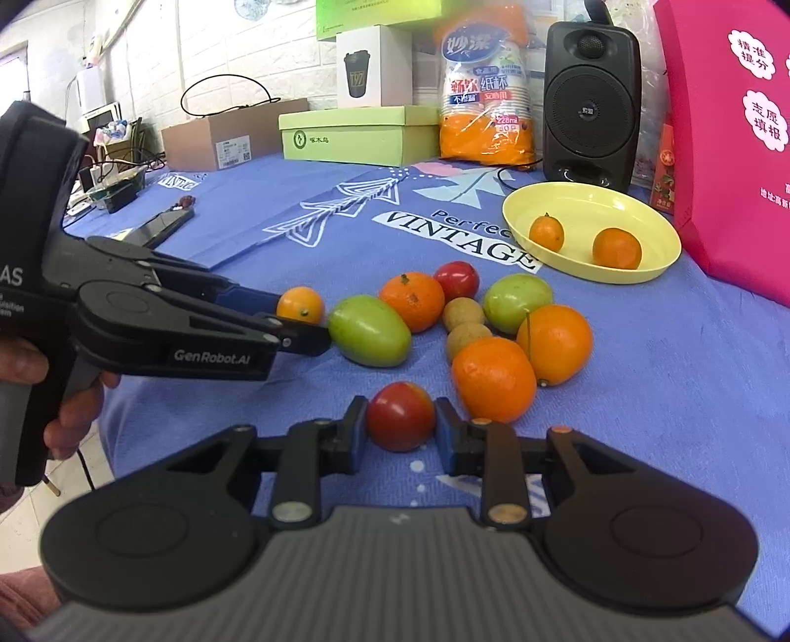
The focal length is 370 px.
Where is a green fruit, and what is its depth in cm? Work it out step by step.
Location: (369, 333)
Edges: (339, 303), (400, 364)
Size in the image = √((400 − 339)² + (364 − 303)²) = 86 px
Actual size ≈ 4.7 cm
Depth = focal length × actual size ÷ size in the image = 370 × 4.7 ÷ 86 = 20.2 cm
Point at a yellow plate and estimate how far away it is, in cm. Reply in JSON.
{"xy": [585, 210], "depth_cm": 35.8}
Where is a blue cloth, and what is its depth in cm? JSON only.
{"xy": [681, 384], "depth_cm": 16.8}
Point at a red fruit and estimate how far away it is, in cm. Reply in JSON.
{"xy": [401, 415], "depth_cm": 12.4}
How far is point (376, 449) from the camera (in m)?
0.145
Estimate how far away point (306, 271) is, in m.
0.288
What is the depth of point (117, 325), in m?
0.091
